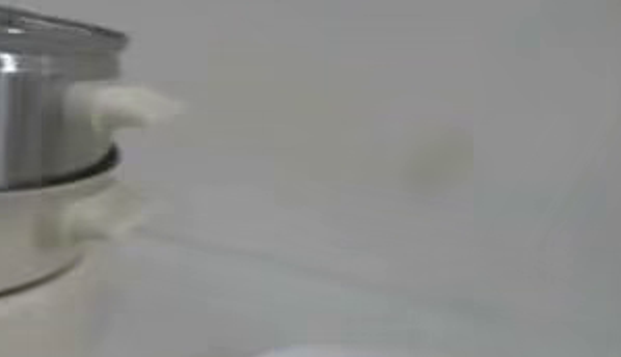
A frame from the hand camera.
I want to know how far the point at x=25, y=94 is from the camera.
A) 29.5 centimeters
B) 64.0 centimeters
A) 29.5 centimeters
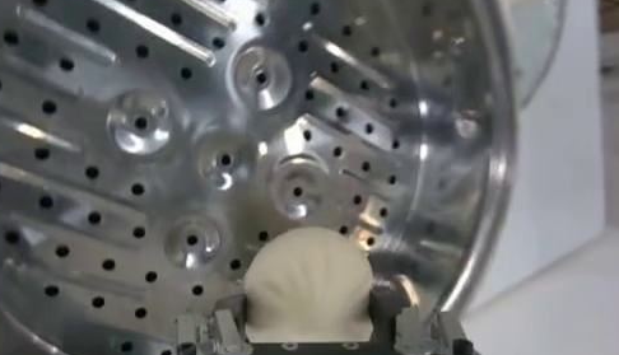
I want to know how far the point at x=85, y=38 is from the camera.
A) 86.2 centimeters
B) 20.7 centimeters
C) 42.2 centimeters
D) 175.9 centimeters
B) 20.7 centimeters
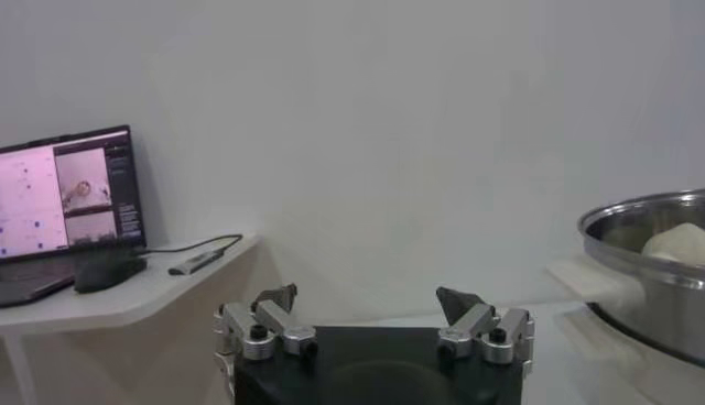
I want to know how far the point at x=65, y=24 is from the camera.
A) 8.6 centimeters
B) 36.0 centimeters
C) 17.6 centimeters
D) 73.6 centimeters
D) 73.6 centimeters
